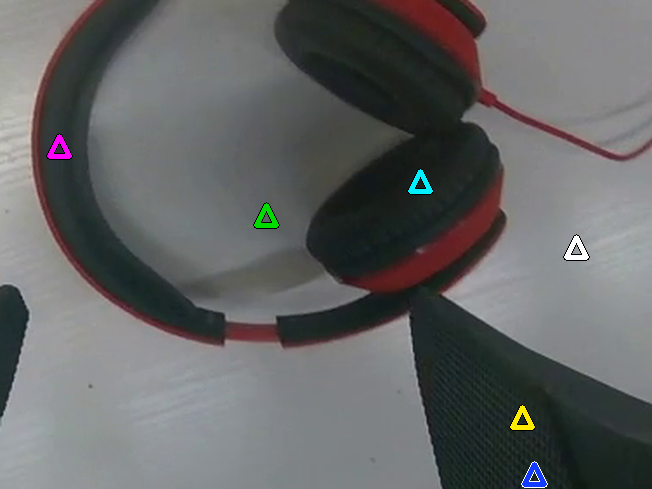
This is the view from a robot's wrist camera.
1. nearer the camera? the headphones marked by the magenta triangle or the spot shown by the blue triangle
spot shown by the blue triangle
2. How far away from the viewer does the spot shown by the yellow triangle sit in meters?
0.099
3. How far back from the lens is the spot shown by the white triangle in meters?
0.385
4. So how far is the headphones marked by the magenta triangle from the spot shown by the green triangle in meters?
0.106
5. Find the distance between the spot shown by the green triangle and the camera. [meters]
0.333
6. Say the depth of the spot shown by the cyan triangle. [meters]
0.268
